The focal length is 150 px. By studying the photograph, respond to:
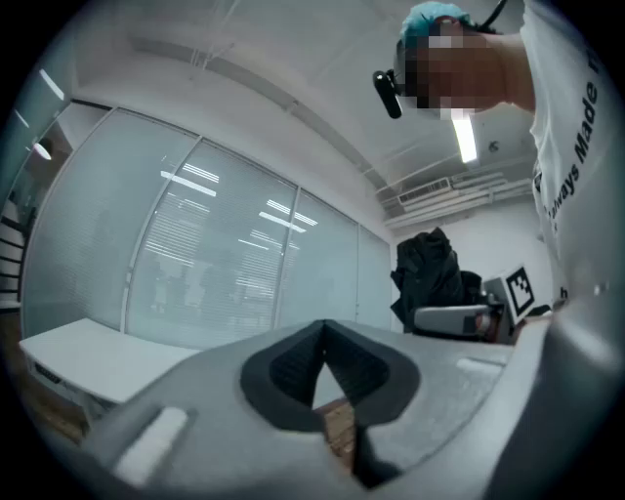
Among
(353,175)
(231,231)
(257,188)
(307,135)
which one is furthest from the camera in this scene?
(353,175)

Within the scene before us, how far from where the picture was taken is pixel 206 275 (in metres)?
1.08

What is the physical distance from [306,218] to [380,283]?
1.92 metres

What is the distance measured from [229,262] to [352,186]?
98.44 inches

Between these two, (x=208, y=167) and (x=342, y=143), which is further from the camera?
(x=342, y=143)

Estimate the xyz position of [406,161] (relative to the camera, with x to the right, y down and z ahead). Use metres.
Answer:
(1.853, -1.758, 2.409)

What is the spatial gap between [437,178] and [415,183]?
0.52m

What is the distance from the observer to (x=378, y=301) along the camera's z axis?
2.52 m

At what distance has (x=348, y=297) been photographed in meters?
2.04

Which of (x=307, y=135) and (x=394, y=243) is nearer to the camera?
(x=307, y=135)

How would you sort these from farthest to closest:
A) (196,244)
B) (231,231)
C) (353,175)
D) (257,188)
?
(353,175) > (257,188) > (231,231) > (196,244)

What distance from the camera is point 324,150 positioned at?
240.5 centimetres

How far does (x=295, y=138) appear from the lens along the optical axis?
2012mm

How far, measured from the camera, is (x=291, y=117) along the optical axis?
2051 millimetres

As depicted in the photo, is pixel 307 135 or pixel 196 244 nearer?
pixel 196 244

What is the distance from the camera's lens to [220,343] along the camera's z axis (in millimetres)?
1019

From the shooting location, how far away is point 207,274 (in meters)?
1.09

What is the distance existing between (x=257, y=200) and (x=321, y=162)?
1427 mm

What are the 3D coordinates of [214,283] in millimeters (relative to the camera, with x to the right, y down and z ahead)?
(-854, 296, 1107)

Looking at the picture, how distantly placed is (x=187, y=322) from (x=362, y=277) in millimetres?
2334

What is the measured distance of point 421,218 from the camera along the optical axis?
2.62 meters

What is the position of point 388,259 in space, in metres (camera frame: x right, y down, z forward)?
(1.648, 0.224, 3.073)

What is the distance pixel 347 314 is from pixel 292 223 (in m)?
1.46
